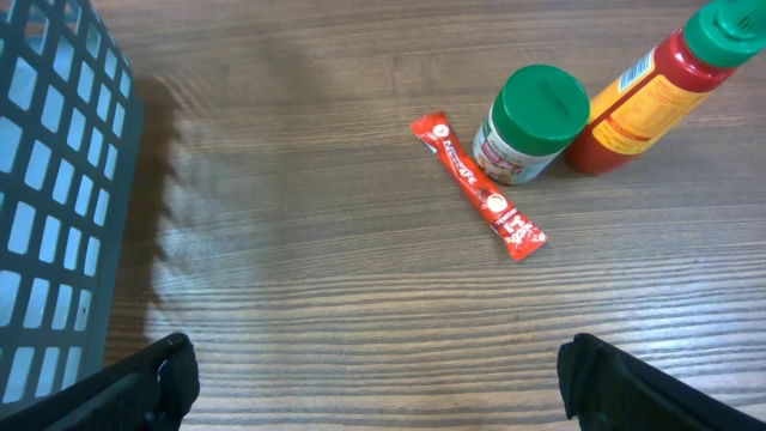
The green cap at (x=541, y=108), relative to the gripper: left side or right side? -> right
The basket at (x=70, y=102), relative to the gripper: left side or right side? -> left
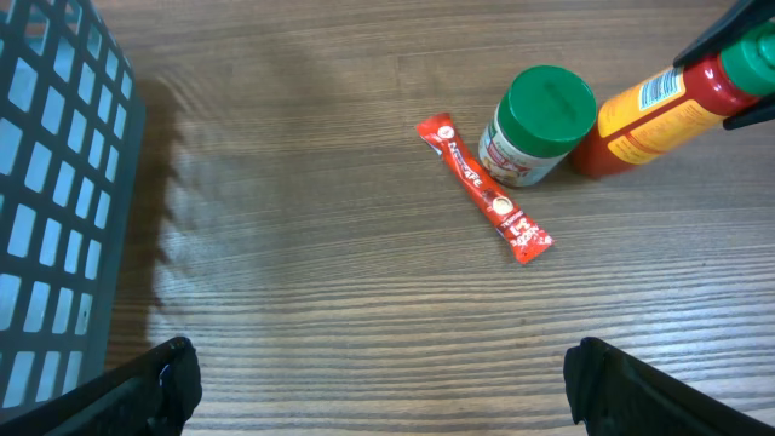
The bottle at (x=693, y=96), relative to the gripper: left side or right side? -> right
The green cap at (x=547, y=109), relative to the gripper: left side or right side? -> right
